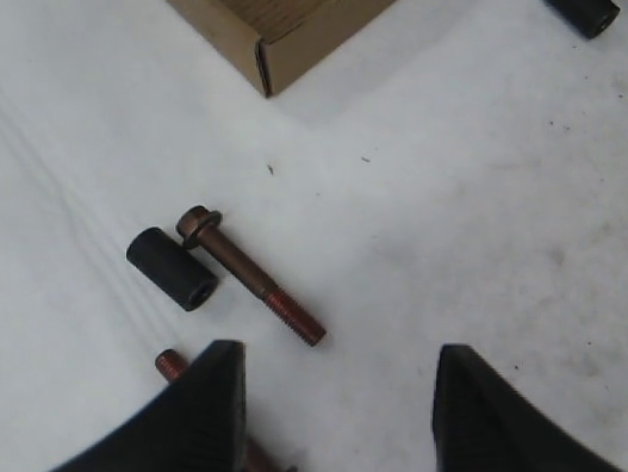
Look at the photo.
In this image, the depth of the point at (485, 14) is roughly 282 millimetres.
In this image, the depth of the point at (371, 378) is roughly 231 millimetres.
In this image, the depth of the point at (99, 11) is roughly 286 millimetres.
In this image, the depth of the point at (626, 76) is roughly 270 millimetres.
